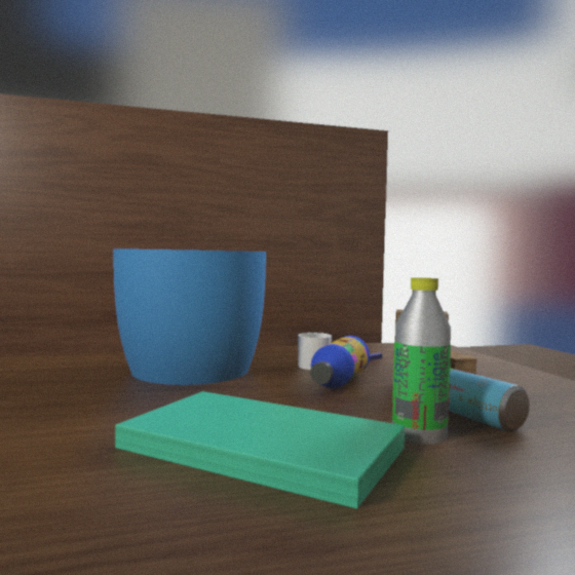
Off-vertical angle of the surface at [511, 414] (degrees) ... 0 deg
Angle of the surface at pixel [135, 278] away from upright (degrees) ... 1 deg
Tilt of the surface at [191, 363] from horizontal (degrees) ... 75 deg
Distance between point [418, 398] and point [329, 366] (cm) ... 19.2 cm
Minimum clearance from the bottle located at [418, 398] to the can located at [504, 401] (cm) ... 4.4 cm
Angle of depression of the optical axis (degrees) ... 4 deg
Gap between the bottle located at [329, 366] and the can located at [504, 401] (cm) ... 9.8 cm
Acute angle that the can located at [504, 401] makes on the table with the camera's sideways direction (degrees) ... 59 deg
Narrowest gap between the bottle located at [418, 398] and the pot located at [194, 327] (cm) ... 27.1 cm
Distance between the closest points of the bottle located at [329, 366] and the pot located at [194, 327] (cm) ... 10.5 cm
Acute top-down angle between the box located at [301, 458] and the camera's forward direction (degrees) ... 63 deg
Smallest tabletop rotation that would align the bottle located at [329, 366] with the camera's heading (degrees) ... 24 deg
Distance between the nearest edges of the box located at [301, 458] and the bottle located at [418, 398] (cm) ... 2.1 cm
